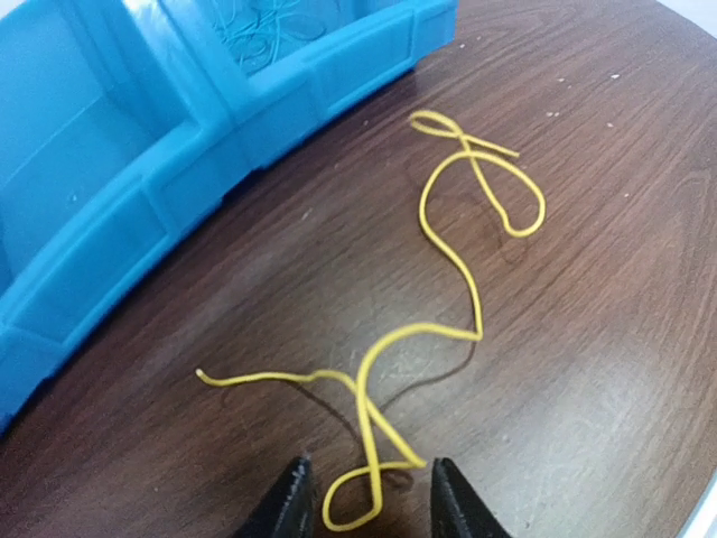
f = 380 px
### What's the range from the camera to pixel [180, 242] (m)? Just the number.
0.164

### Which sits further from the lens, pixel [226, 382] or pixel [495, 235]?
pixel [495, 235]

### Give me the depth of pixel [263, 451]. Use m. Just the number.
0.121

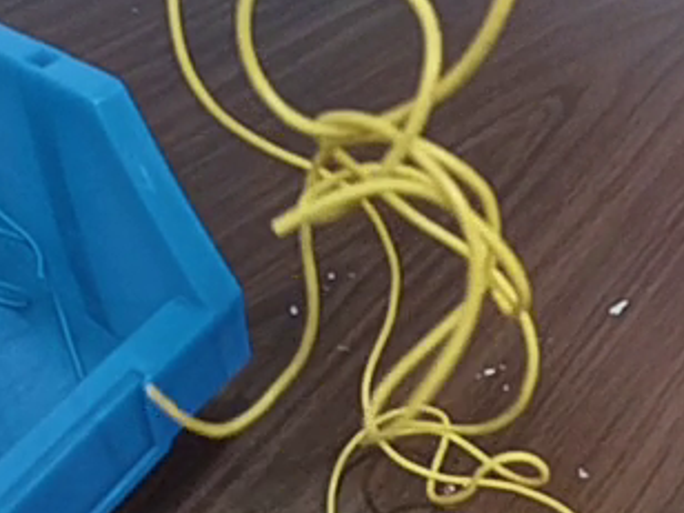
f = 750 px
### What's the range from the camera to pixel [491, 427] (m)? Just the number.
0.242

### Which sits further from the lens, pixel [49, 92] or pixel [165, 92]?
pixel [165, 92]

### Give me the depth of pixel [565, 367]. Use m. Just the number.
0.258

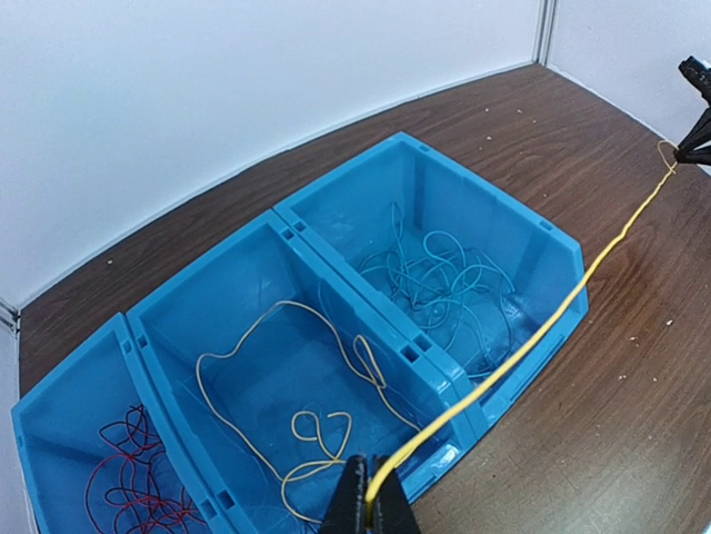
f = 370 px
### What's the range from the camera to pixel [553, 167] (m)? Just the number.
0.470

### Which sits further from the lens, pixel [206, 498] or pixel [154, 471]?
pixel [154, 471]

### Give me the depth of pixel [41, 290]. Use m. Just the number.
0.452

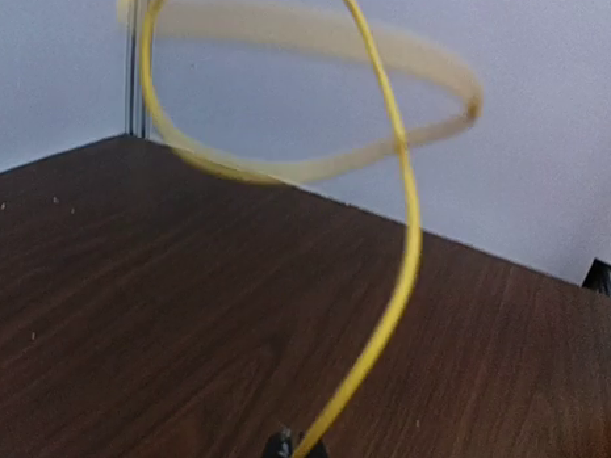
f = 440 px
### What's the range from the camera to pixel [547, 400] (m)? Just the number.
0.265

### Which sits further from the lens, pixel [275, 340] or pixel [147, 11]?
pixel [147, 11]

### Give me the depth of pixel [111, 281]. Use m. Just the number.
0.318

